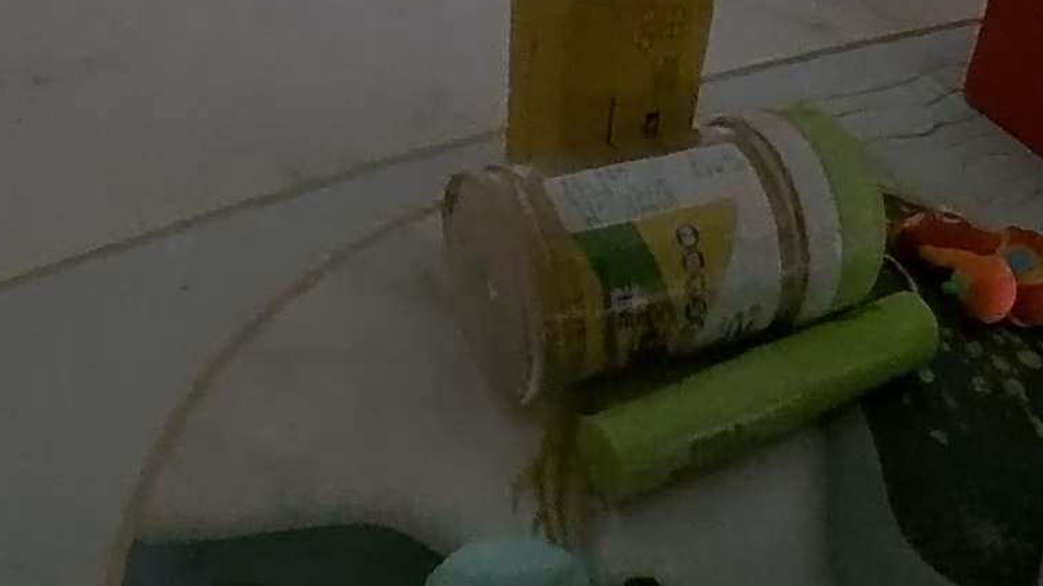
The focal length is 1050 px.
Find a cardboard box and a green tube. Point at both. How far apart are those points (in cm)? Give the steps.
Cardboard box: pixel (612, 3), depth ≈ 18.3 cm
Green tube: pixel (751, 398), depth ≈ 18.5 cm
Offset in the image plane ≈ 7.7 cm
Depth offset = 18.5 - 18.3 = 0.2 cm
Distance = √(offset in the image plane² + depth offset²) = √(7.7² + 0.2²) = 7.7 cm
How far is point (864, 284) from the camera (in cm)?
19.6
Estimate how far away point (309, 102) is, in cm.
28.0
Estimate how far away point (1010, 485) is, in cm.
18.7
